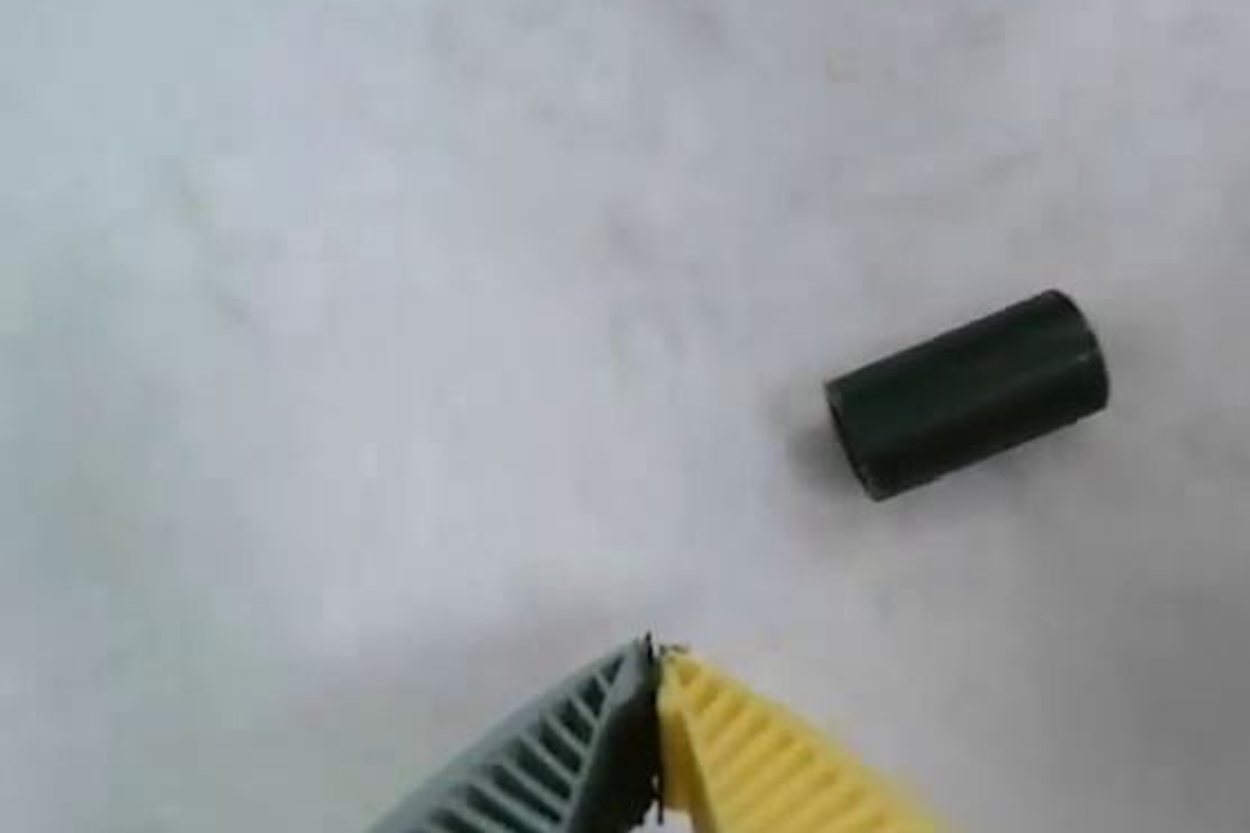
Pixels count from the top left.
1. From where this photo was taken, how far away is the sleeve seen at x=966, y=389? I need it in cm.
I'd estimate 13.3cm.
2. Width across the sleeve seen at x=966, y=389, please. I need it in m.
Somewhere near 0.018m.
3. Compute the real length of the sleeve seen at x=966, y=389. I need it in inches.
About 1.4in, I think.
